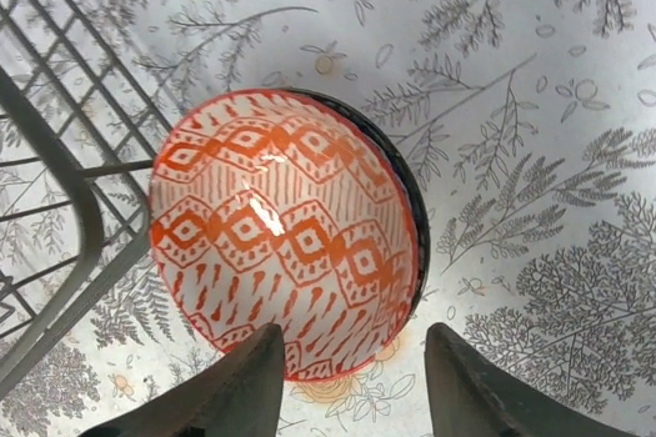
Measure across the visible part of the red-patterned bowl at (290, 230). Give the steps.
Real size ≈ 9.7 cm
Opposite edges: (289, 91), (289, 378)
Size in the image = 378 − 91 = 287 px
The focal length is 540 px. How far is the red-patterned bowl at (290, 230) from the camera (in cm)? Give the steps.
Depth = focal length × real size ÷ size in the image = 540 × 9.7 ÷ 287 = 18.3 cm
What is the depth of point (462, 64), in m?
0.23
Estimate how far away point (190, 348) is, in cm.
33.7
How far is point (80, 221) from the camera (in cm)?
17.9
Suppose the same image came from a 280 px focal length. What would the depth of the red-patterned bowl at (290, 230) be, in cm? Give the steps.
Depth = focal length × real size ÷ size in the image = 280 × 9.7 ÷ 287 = 9.5 cm
